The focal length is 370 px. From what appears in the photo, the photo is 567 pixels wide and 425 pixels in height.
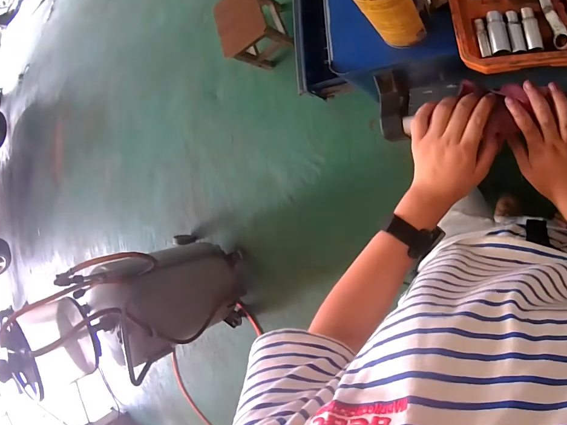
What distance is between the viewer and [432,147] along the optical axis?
1.261 ft

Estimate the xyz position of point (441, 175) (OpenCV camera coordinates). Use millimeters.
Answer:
(171, -43, 383)

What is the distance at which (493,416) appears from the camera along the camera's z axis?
0.15m

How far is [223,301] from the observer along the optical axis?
150.8 centimetres

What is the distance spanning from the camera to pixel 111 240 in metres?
2.27

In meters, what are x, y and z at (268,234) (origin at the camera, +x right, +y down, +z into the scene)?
(-0.068, 0.095, 1.656)

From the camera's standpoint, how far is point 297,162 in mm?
1496

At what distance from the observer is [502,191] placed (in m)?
1.07

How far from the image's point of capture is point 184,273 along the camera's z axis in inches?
52.29

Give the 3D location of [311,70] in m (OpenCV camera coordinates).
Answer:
(0.035, -0.236, 0.593)

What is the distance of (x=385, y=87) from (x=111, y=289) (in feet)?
3.16

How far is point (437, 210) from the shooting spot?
0.40 meters

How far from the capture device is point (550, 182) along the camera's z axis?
34.8 centimetres
